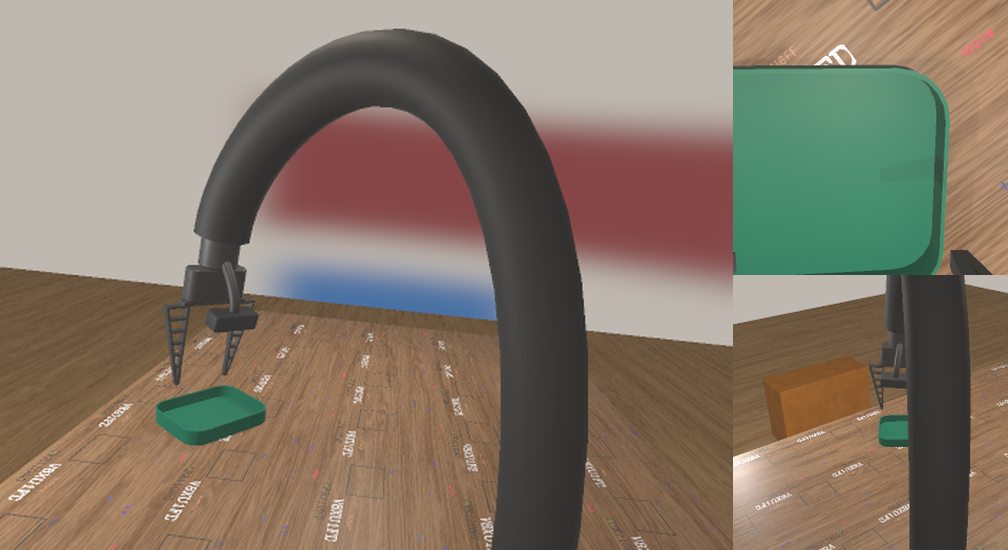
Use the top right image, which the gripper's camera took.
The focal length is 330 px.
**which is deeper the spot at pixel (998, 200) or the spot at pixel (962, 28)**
the spot at pixel (998, 200)

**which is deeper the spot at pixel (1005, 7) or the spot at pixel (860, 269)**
the spot at pixel (860, 269)

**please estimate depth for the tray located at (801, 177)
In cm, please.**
17.8 centimeters

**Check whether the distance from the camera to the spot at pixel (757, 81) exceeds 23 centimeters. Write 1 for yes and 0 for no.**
0

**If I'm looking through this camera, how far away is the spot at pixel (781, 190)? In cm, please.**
18.0 centimeters

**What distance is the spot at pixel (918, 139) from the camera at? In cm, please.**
17.5 centimeters

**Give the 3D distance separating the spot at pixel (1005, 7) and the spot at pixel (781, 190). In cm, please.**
14.9 centimeters

